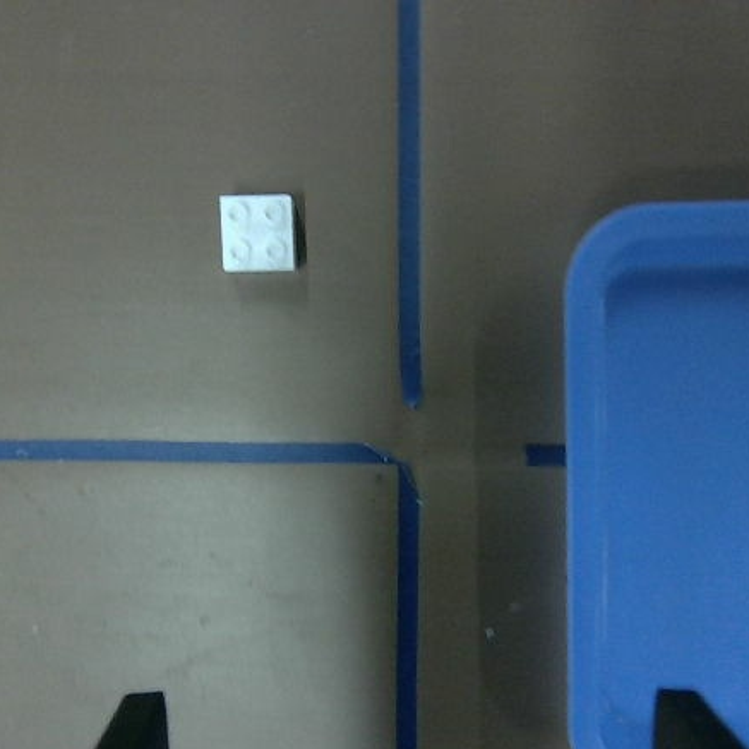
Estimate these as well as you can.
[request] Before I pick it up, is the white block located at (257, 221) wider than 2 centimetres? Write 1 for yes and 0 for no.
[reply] 1
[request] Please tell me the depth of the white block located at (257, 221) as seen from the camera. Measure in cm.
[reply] 35.4
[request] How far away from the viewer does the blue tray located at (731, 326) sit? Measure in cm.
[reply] 37.2
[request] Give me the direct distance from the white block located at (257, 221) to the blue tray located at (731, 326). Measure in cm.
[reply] 22.4
